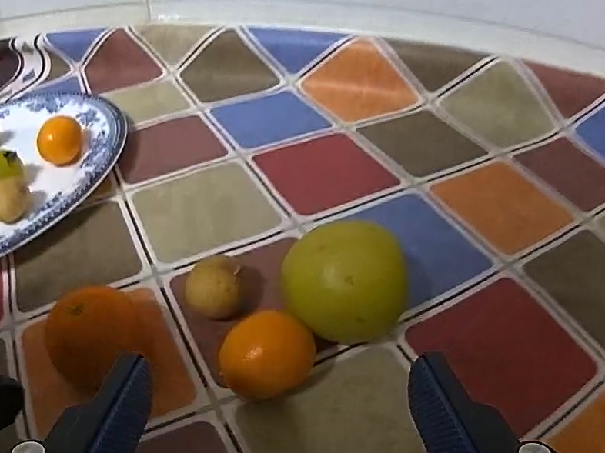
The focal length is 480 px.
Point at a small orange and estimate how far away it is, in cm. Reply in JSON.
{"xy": [267, 353], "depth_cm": 15.9}
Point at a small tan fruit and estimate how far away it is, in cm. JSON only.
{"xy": [215, 288], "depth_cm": 19.1}
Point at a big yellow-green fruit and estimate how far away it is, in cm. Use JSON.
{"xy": [344, 282], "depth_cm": 16.6}
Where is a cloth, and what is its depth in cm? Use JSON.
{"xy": [506, 201], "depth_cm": 25.7}
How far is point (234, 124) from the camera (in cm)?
32.8
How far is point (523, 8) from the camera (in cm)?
31.1
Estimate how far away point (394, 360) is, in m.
0.18
